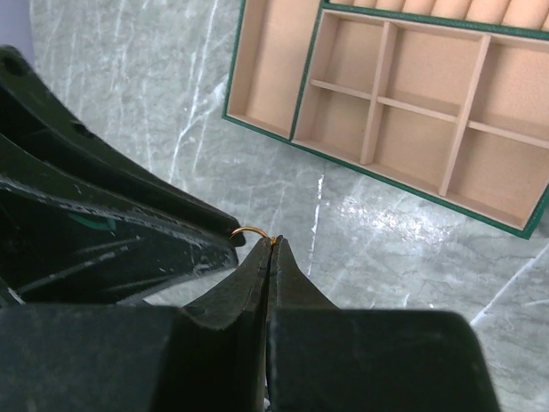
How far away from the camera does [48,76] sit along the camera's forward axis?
1.642ft

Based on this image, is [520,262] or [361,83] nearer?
[520,262]

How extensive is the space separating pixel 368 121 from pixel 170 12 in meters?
0.23

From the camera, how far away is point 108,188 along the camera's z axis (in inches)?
5.56

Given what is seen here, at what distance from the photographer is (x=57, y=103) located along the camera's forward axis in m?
0.15

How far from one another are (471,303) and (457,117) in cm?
11.2

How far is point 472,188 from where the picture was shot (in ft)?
0.62

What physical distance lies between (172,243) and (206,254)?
1.4 cm

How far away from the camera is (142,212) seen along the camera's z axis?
0.13 m

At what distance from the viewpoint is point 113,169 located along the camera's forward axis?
14.1 cm

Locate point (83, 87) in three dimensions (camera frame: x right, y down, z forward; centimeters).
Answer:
(-24.2, -15.0, 44.5)

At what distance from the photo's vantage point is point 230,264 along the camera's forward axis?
0.478ft

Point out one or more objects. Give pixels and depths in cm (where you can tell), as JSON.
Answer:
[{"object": "small gold-coloured wire ring", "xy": [252, 230]}, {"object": "grey marble table", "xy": [128, 99], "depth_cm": 38.8}]

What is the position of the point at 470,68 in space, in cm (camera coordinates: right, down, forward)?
(10.4, -7.3, 18.1)

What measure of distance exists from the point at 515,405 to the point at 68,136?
10.75 inches

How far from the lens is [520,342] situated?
0.635 ft

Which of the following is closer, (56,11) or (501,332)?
(501,332)

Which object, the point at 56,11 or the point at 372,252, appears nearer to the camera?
the point at 372,252
